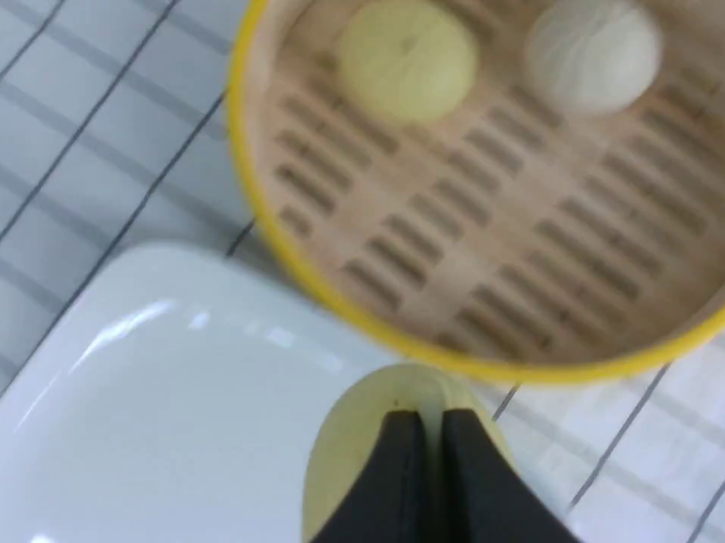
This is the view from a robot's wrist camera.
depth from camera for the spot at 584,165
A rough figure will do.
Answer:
0.29 meters
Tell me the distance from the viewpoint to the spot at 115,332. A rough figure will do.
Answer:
0.31 meters
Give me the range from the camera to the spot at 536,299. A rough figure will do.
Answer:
0.28 meters
